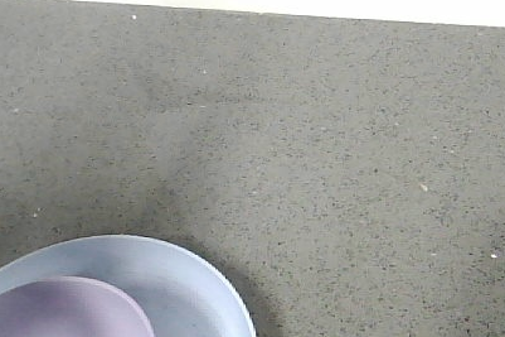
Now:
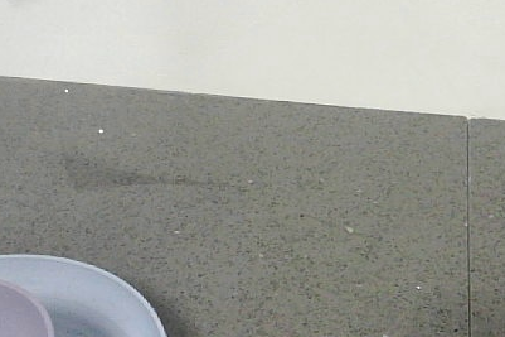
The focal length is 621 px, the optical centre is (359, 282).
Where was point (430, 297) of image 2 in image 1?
out of view
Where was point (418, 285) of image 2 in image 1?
[494, 254]
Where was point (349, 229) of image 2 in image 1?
[424, 186]
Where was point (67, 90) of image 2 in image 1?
[135, 16]
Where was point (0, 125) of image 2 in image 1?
[77, 64]
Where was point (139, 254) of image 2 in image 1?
[221, 219]
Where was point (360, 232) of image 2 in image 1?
[435, 190]
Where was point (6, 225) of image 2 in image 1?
[97, 186]
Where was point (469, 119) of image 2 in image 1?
out of view
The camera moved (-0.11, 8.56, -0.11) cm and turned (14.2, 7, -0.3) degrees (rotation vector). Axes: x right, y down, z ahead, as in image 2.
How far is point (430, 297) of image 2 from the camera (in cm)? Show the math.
Same point in image 1: out of view, so can't triangulate
Estimated depth ≈ 42.3 cm
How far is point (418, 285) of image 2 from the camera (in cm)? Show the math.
Same point in image 1: (494, 254)
Lens distortion: small
Without the rotation = (494, 254) rotated by (-14.2, -7, 0.3) degrees = (417, 409)
Shift in y = 409 - 285 = 124 px
Pixels from centre = 409 - 282 = 127 px
Depth = (focal length · move down - pixels from centre · move ahead) / shift = (621 · 8.56 - 127 · (-0.11)) / 124 = (5315.76 - (-13.97)) / 124 = 5329.73 / 124 = 43.0 cm
